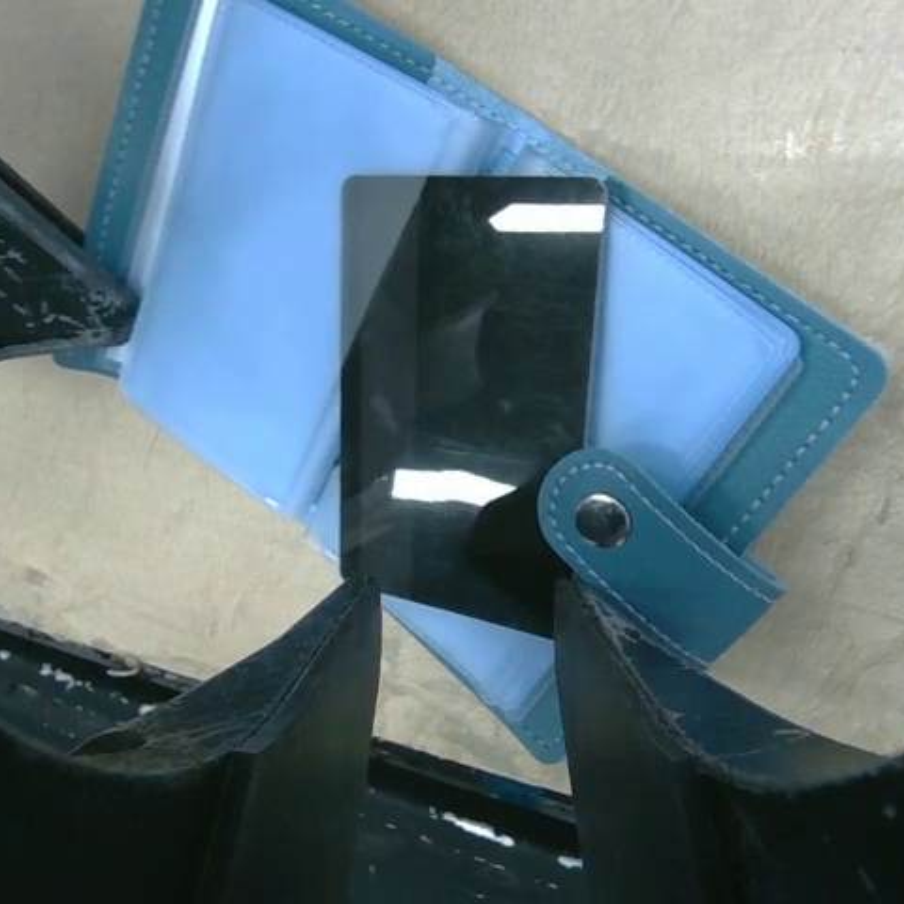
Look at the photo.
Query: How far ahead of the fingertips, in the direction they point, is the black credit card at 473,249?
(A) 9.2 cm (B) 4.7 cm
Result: B
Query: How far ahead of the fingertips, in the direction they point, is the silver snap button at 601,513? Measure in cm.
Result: 0.6 cm.
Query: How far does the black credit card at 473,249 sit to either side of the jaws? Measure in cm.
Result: Right by 0.2 cm.
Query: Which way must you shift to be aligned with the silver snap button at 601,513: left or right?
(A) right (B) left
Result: A
